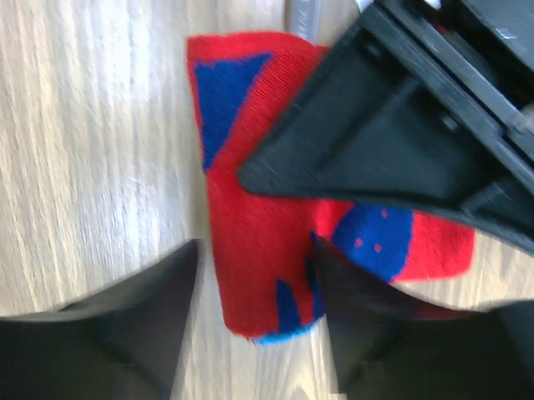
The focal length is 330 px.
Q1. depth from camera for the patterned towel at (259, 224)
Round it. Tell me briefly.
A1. Along the camera's viewing axis, the patterned towel at (259, 224) is 15 cm out.

